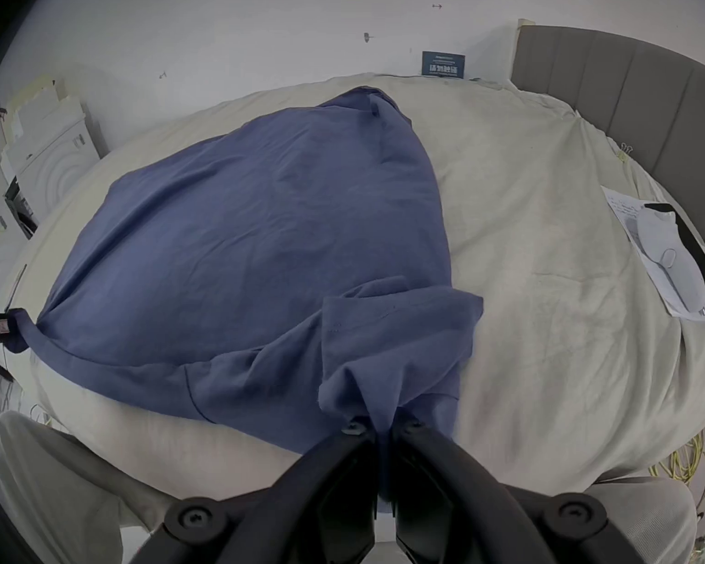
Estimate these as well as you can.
For this photo, is pixel (x=511, y=258) or pixel (x=467, y=438) closer to the camera? pixel (x=467, y=438)
Pixel (x=441, y=445) is how far from the camera (centimeters)? 6.7 centimeters
Determine the distance from pixel (x=458, y=219) to pixel (x=374, y=178). [centimeters] 9.3 centimeters
I'd like the distance from the camera to pixel (x=344, y=411). [centimeters] 10.3 centimeters
